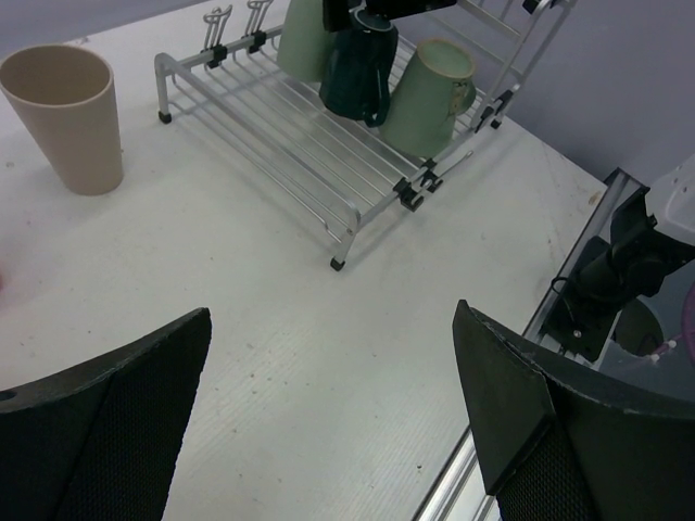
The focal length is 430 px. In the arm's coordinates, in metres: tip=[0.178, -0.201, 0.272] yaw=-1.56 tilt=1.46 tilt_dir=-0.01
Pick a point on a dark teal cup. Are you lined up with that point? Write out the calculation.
Dark teal cup: at (353, 91)
Spot straight below the gripper: (271, 467)
Gap right in the picture ≈ 0.047 m
Gap up in the picture ≈ 0.410 m
Picture right, in the arm's axes = (cos(yaw), sin(yaw)) = (cos(-1.56), sin(-1.56)) = (0.011, -1.000)
Picture up, in the arm's axes = (-sin(yaw), cos(yaw)) = (1.000, 0.011)
Move = gap right · picture right + gap up · picture up = 0.047 · (0.011, -1.000) + 0.410 · (1.000, 0.011) = (0.411, -0.042) m
Goal = tip + move = (0.178, -0.201) + (0.411, -0.042) = (0.589, -0.243) m
Length of the move = √(0.411² + (-0.042)²) = 0.413 m
Lined up (within 0.02 m)? 0.413 ≥ 0.02, so no
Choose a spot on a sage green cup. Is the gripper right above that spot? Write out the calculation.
Sage green cup: at (436, 89)
Spot straight below the gripper: (271, 467)
Gap right in the picture ≈ 0.133 m
Gap up in the picture ≈ 0.375 m
Picture right, in the arm's axes = (cos(yaw), sin(yaw)) = (cos(-1.56), sin(-1.56)) = (0.011, -1.000)
Picture up, in the arm's axes = (-sin(yaw), cos(yaw)) = (1.000, 0.011)
Move = gap right · picture right + gap up · picture up = 0.133 · (0.011, -1.000) + 0.375 · (1.000, 0.011) = (0.376, -0.129) m
Goal = tip + move = (0.178, -0.201) + (0.376, -0.129) = (0.554, -0.330) m
Length of the move = √(0.376² + (-0.129)²) = 0.398 m
Lined up (within 0.02 m)? 0.398 ≥ 0.02, so no
